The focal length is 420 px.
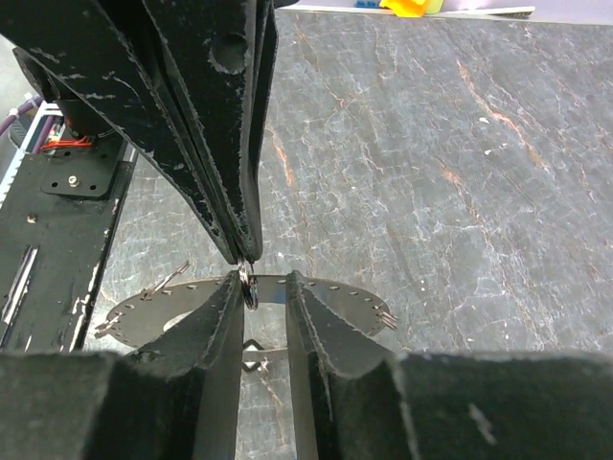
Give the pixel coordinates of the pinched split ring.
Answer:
(248, 288)

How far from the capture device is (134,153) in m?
0.43

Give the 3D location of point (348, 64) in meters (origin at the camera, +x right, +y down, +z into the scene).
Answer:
(0.051, -0.205, 0.521)

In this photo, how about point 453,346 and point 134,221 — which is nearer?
point 453,346

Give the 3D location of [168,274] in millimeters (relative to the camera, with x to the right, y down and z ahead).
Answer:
(-126, 41, 367)

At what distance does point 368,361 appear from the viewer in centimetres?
7.4

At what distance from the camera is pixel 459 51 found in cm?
54.6

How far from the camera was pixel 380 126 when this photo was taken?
474mm

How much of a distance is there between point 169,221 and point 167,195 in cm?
3.2

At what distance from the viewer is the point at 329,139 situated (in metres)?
0.46

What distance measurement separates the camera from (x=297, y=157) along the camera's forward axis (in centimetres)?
44.4

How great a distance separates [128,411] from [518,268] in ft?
1.38

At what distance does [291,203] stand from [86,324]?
0.22 metres

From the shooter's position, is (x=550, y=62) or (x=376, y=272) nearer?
(x=376, y=272)

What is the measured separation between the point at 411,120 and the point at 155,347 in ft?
1.49

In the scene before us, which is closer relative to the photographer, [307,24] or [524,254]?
[524,254]

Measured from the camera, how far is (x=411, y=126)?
0.48 m

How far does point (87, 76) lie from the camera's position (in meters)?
0.08
